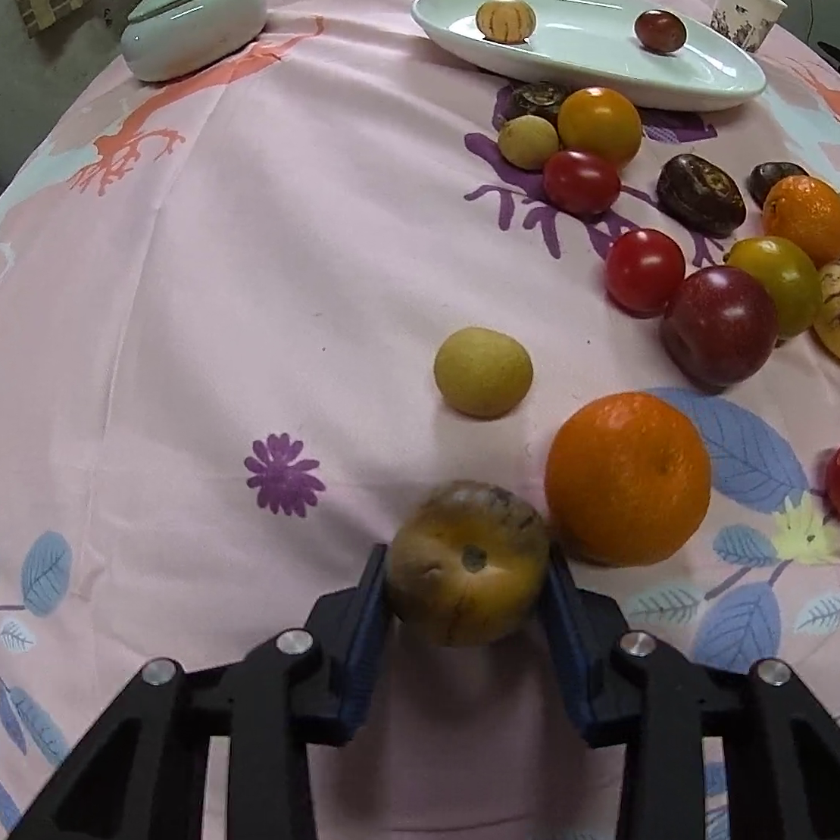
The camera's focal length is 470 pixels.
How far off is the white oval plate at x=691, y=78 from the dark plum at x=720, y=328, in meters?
0.275 meters
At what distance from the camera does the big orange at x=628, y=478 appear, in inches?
4.0 inches
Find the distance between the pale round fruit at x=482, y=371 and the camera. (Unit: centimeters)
12.9 centimeters
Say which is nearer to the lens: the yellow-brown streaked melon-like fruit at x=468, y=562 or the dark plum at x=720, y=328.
the yellow-brown streaked melon-like fruit
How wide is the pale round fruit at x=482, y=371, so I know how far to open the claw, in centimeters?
2.9 centimeters
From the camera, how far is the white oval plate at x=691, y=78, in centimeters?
23.7 centimeters
